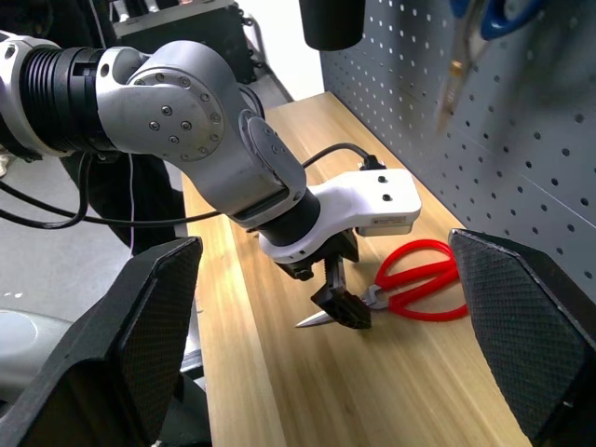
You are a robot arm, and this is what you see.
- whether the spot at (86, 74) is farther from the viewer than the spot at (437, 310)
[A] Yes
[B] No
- [B] No
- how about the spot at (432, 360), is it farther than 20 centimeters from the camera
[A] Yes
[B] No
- [A] Yes
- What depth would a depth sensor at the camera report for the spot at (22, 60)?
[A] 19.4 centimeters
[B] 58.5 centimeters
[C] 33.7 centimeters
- [A] 19.4 centimeters
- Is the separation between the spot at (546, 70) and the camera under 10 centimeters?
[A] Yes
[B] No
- [B] No
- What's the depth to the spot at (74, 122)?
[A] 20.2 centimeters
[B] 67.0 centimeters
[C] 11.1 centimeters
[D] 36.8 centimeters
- [A] 20.2 centimeters
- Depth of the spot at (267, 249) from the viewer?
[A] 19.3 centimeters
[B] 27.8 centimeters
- [B] 27.8 centimeters
